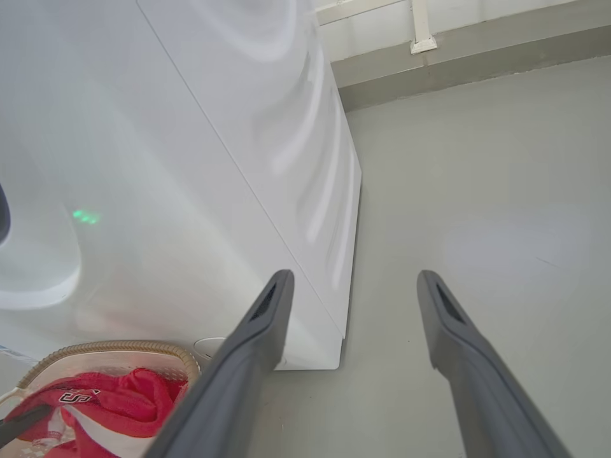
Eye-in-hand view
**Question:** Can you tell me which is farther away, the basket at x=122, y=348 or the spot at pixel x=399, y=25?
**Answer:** the spot at pixel x=399, y=25

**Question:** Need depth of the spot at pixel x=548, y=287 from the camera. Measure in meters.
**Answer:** ~0.399 meters

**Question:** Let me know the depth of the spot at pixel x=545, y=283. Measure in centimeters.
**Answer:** ~40.5 centimeters

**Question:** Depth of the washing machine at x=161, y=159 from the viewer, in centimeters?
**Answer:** ~19.2 centimeters

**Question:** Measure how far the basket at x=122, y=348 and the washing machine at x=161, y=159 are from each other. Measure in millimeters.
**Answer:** ~329 millimeters

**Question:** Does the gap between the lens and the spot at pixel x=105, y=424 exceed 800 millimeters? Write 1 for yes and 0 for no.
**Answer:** 0

